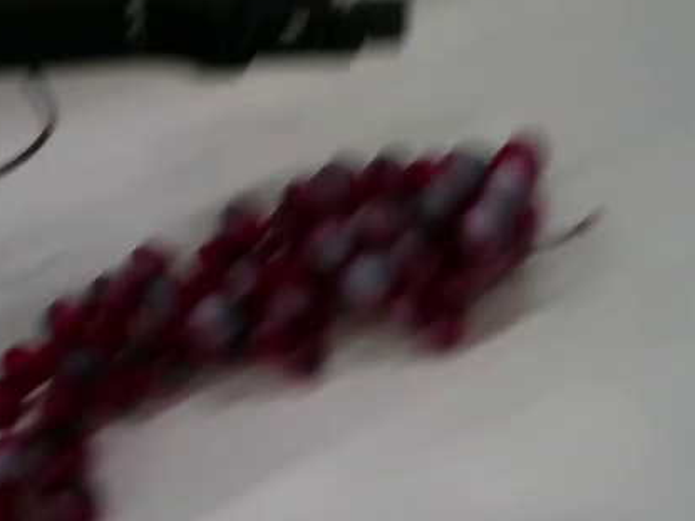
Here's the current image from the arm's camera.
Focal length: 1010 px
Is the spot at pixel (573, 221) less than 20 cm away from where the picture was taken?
no
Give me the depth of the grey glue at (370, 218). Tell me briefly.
I don't see any grey glue in this image.
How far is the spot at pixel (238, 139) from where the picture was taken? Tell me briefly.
Looks like 55.8 cm.
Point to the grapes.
(253, 312)
